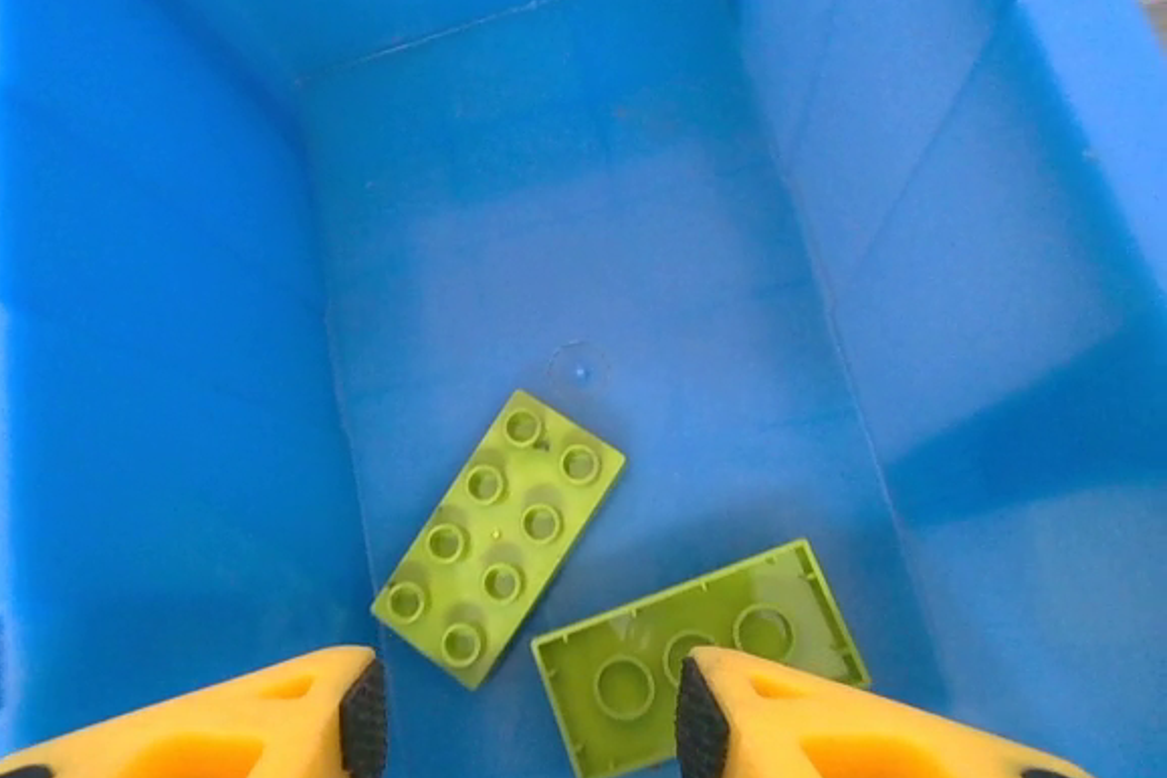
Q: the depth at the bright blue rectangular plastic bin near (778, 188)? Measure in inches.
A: 7.9in.
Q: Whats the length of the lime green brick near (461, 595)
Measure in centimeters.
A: 6.3cm.
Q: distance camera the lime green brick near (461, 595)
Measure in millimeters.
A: 181mm.
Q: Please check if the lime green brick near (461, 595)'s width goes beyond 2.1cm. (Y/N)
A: Y.
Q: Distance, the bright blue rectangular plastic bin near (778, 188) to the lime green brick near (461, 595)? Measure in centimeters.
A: 12.7cm.
